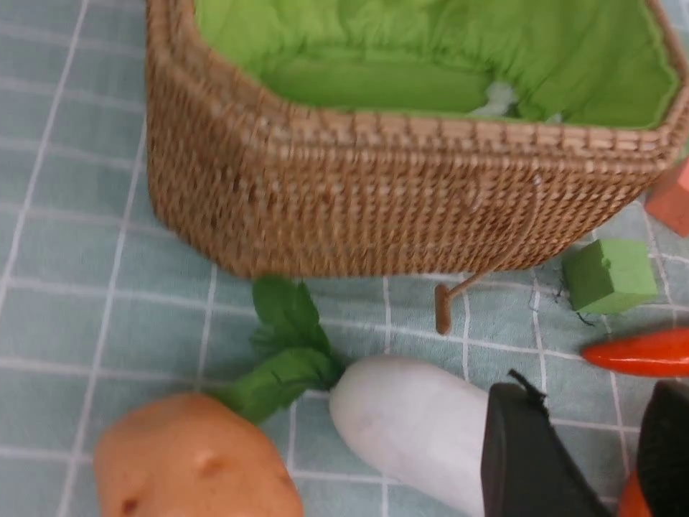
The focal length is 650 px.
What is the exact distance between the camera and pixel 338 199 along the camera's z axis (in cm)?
28.5

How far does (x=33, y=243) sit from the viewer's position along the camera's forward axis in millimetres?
320

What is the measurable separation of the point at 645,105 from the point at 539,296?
12.3cm

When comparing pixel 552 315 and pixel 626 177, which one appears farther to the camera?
pixel 552 315

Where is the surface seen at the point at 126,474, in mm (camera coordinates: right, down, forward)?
(-81, 80, 239)

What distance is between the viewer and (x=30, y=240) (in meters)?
0.320

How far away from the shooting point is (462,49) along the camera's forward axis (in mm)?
429

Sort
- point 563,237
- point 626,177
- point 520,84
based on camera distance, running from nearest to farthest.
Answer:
point 626,177 → point 563,237 → point 520,84

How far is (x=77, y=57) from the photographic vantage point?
1.237 feet

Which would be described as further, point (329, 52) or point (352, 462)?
point (329, 52)

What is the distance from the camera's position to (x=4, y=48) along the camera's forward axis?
36.6cm

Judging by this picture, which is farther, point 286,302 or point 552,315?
point 552,315

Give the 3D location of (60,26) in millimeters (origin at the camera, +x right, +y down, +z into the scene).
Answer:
(-167, -137, 384)

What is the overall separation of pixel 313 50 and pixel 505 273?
0.180 meters

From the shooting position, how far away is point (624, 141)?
0.974 ft

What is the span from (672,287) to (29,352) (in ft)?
1.263

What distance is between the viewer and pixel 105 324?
312 mm

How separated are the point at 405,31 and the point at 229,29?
124 mm

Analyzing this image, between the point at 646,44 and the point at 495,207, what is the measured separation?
125mm

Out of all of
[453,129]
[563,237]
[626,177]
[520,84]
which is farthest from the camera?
[520,84]

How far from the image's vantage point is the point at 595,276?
1.248 ft

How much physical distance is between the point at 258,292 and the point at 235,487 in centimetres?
12.0

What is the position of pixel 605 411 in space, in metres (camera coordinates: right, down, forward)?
(0.150, 0.088, 0.375)
